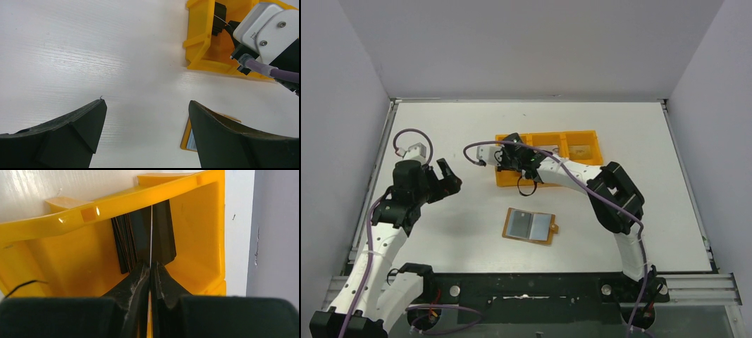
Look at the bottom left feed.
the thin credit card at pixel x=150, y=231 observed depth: 21.0 centimetres
